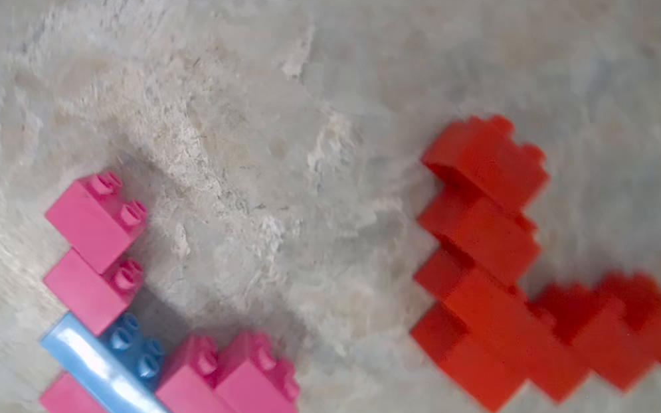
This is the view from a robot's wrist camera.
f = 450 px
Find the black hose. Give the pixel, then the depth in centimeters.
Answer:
No black hose visible
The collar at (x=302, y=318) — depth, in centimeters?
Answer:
Not in frame
